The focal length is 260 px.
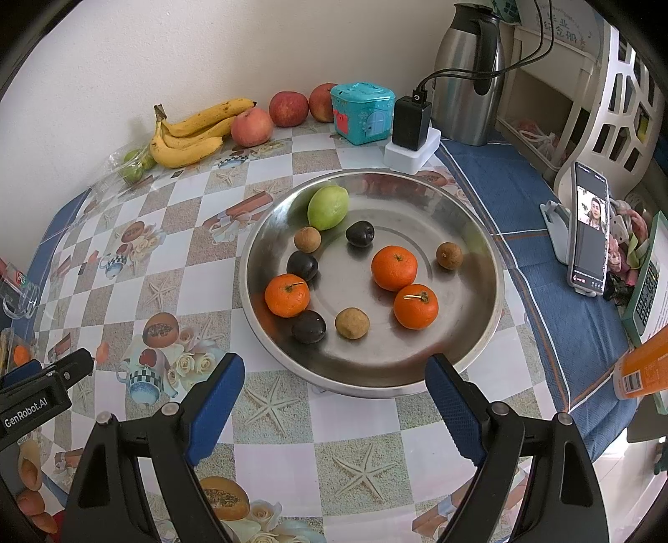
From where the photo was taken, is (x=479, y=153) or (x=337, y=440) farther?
(x=479, y=153)

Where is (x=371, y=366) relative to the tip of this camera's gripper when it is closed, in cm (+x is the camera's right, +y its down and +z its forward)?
(2.9, 2.5, 6.4)

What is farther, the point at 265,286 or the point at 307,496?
the point at 265,286

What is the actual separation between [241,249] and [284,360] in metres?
0.14

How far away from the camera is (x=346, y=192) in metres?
0.25

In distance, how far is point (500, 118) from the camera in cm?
41.7

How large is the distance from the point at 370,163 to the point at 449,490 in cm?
37.8

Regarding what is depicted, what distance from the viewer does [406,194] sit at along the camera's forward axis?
264 mm

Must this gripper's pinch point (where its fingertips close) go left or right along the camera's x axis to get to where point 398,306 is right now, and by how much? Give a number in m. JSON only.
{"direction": "right", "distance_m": 0.050}

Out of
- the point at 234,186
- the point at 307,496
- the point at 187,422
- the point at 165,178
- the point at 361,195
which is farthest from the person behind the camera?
the point at 165,178

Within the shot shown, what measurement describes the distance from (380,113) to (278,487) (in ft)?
1.46

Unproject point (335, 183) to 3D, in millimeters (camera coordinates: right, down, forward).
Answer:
(3, -114, 265)

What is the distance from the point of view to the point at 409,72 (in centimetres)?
37.7

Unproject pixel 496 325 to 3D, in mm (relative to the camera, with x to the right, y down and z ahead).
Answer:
(126, 30, 168)

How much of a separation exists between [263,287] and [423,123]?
10.52 inches

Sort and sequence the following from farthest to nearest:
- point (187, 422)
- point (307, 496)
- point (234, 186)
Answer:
point (234, 186), point (307, 496), point (187, 422)

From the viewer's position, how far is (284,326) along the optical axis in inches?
8.11

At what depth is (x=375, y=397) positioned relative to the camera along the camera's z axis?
0.15 m

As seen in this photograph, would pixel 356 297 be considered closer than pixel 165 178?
Yes

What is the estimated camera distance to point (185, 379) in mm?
195

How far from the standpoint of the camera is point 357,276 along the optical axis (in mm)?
236

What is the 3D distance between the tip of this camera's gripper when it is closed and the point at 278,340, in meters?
0.07

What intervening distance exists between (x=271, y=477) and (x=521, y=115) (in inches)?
30.11

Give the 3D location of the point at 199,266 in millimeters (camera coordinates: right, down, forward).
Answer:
(-147, -23, 255)

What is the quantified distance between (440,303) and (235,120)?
0.41 metres

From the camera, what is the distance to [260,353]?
8.10 inches

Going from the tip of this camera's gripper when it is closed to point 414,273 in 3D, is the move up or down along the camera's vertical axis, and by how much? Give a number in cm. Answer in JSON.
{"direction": "up", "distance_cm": 4.8}
